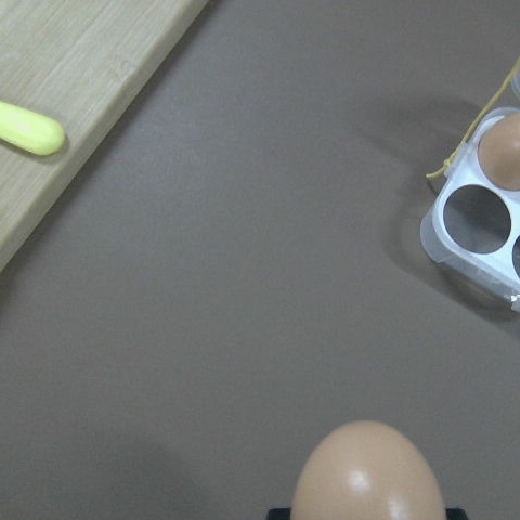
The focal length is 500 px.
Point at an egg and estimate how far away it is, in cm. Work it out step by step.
Pixel: (365, 473)
Edges: (302, 470), (430, 470)
Size in the image = 430 - 302 = 128 px
Physical size: about 3.6 cm
Distance = focal length * physical size / size in the image = 500 * 3.6 / 128 = 14.1 cm
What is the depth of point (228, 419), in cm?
27.8
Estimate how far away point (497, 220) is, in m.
0.313
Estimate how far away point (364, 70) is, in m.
0.343
